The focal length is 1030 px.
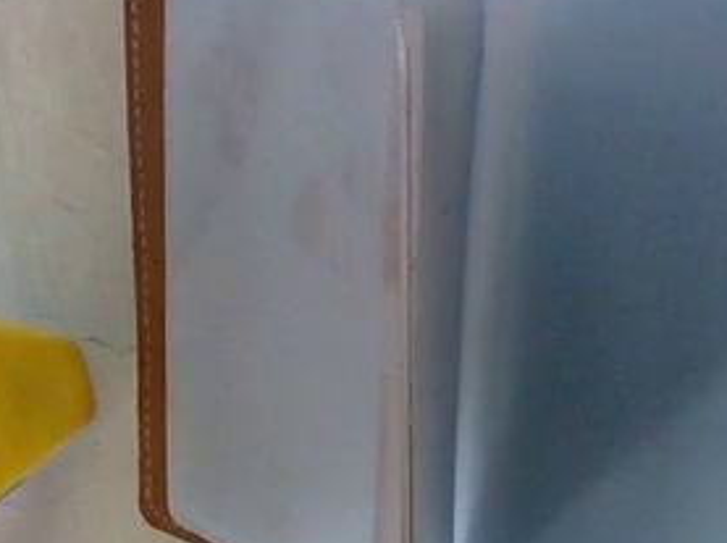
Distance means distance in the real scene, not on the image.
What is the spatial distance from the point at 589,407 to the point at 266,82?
0.230 feet

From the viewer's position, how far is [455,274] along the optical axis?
13.3 cm

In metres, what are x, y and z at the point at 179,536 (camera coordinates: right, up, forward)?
(-0.034, -0.049, 0.190)

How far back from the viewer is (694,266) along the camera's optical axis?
10.9 cm

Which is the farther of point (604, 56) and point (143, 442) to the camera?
point (143, 442)

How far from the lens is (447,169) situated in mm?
132

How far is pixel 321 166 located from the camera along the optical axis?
149 millimetres

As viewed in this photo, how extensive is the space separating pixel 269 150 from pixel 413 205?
0.032 m

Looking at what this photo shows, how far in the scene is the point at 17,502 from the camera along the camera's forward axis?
248mm

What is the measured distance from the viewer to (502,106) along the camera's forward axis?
12.6cm

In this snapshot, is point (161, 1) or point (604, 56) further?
point (161, 1)

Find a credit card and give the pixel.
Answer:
(408, 305)

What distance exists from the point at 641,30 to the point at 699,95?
10mm

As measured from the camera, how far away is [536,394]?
12.6 cm

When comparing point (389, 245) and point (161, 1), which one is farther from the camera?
point (161, 1)

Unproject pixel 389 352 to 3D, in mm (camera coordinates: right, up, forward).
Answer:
(4, -11, 141)

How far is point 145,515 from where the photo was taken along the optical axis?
19.6 cm

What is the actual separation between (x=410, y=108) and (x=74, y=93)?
105 mm
